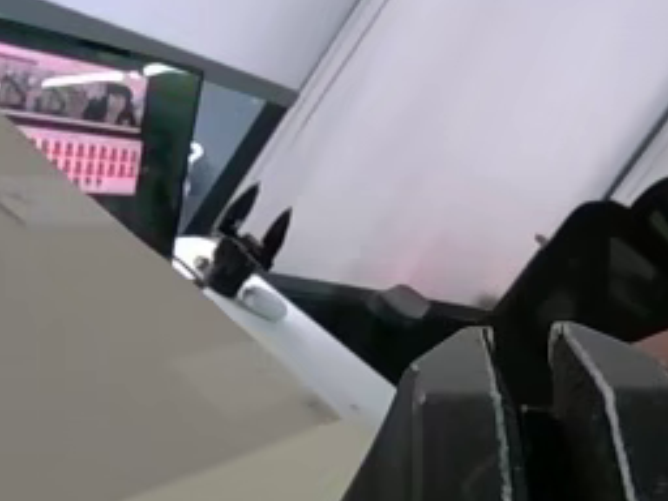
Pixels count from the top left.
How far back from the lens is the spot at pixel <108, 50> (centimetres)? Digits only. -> 99.8
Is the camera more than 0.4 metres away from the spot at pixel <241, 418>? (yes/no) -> Yes.
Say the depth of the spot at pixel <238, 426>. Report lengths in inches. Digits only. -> 23.6
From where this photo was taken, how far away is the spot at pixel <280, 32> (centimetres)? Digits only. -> 126.1
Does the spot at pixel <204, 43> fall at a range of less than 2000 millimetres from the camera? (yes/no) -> Yes.
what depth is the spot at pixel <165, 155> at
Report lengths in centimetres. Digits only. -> 108.7
